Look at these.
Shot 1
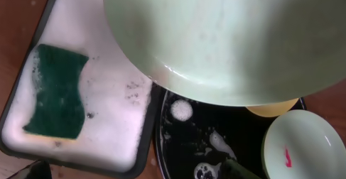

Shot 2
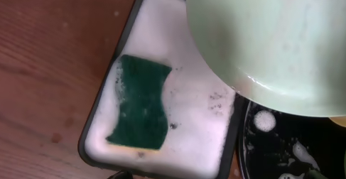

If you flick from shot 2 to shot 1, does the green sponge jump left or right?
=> left
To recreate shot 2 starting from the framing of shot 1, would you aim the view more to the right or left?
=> left
